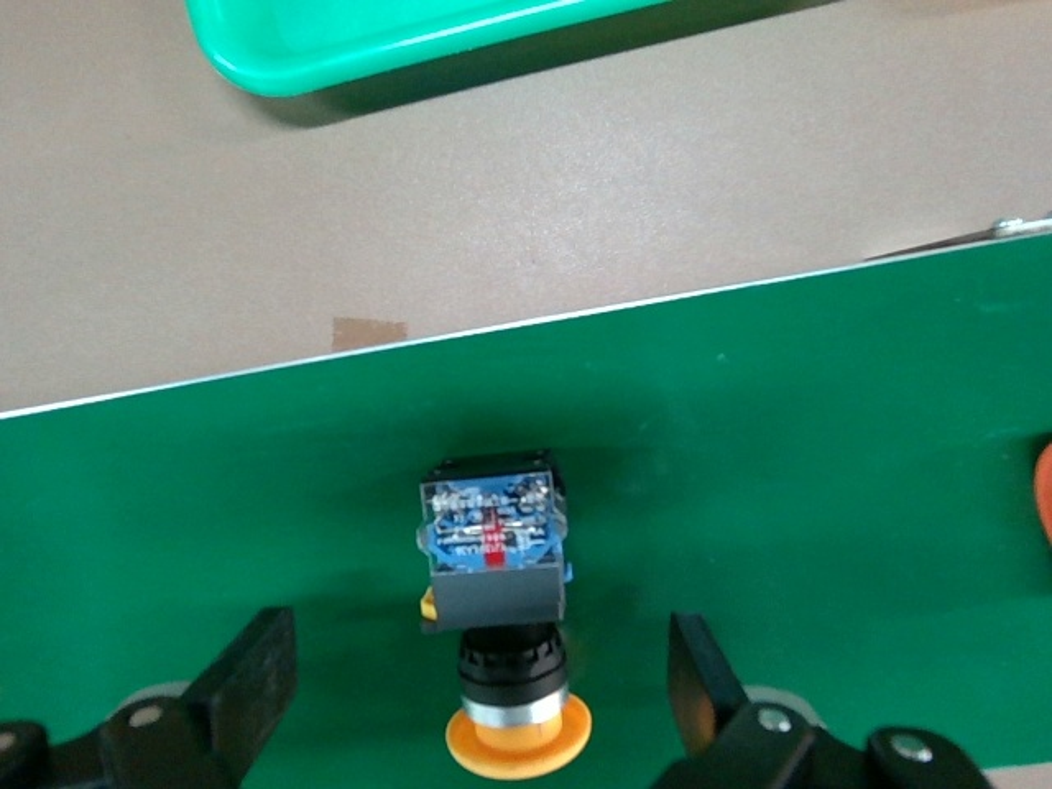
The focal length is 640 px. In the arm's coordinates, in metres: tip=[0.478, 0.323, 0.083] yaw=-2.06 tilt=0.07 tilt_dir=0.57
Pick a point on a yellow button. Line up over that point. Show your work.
Yellow button: at (497, 576)
Going straight down, the gripper lands at: (488, 628)
Gap right in the picture ≈ 0.004 m
Gap up in the picture ≈ 0.019 m
Picture right, in the arm's axes = (cos(yaw), sin(yaw)) = (cos(-2.06), sin(-2.06)) = (-0.470, -0.883)
Picture up, in the arm's axes = (-sin(yaw), cos(yaw)) = (0.883, -0.470)
Move = gap right * picture right + gap up * picture up = 0.004 * (-0.470, -0.883) + 0.019 * (0.883, -0.470) = (0.015, -0.012) m
Goal = tip + move = (0.478, 0.323) + (0.015, -0.012) = (0.493, 0.311) m
Length of the move = sqrt(0.015^2 + (-0.012)^2) = 0.019 m
Lined up to begin with (within 0.02 m)? 0.019 < 0.02, so yes
